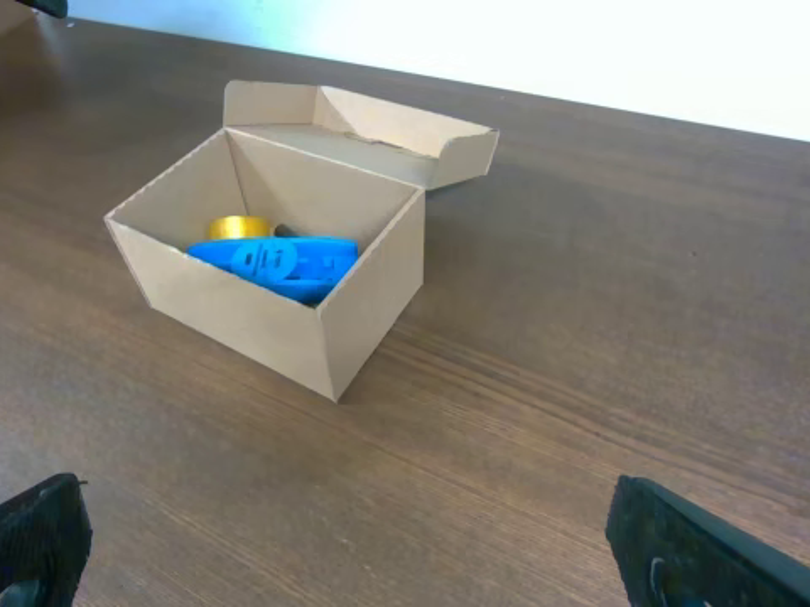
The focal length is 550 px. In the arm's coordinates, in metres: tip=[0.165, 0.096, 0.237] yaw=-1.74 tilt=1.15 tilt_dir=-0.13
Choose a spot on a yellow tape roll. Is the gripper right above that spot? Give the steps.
Yellow tape roll: pixel (240, 226)
Going straight down, the gripper lands: below the image
Offset right in the image ≈ -0.115 m
Offset up in the image ≈ 0.318 m
Image right, in the arm's axes = (cos(yaw), sin(yaw)) = (cos(-1.74), sin(-1.74)) = (-0.168, -0.986)
Image up, in the arm's axes = (-sin(yaw), cos(yaw)) = (0.986, -0.168)
Move = offset right × image right + offset up × image up = -0.115 × (-0.168, -0.986) + 0.318 × (0.986, -0.168) = (0.333, 0.060) m
Goal = tip + move = (0.165, 0.096) + (0.333, 0.060) = (0.498, 0.156) m
Length of the move = √(0.333² + 0.060²) = 0.338 m
Lined up (within 0.02 m)? 0.338 ≥ 0.02, so no
